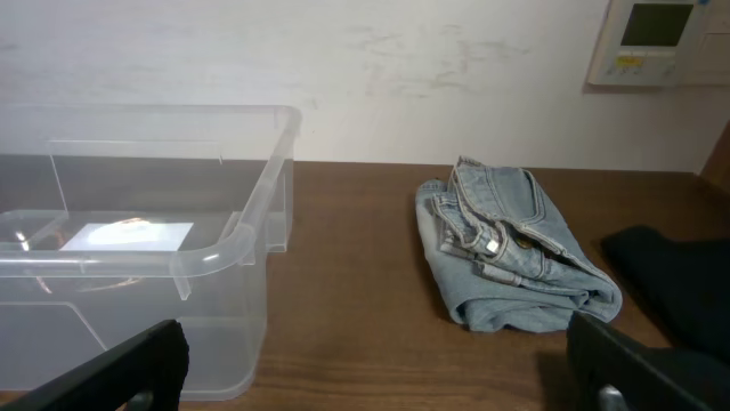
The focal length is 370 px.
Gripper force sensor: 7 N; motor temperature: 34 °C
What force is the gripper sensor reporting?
The gripper force sensor reads 7 N.
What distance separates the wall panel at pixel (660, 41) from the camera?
53.5 cm from the camera.
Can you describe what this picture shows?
A clear plastic bin, folded blue denim and some dark fabric sit on a brown wooden surface in front of a white wall, with a gripper's black fingers at the bottom edge.
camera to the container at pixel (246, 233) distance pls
Somewhere near 20.0 cm.
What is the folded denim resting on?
A brown wooden surface
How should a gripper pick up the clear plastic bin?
Grip it by the rim
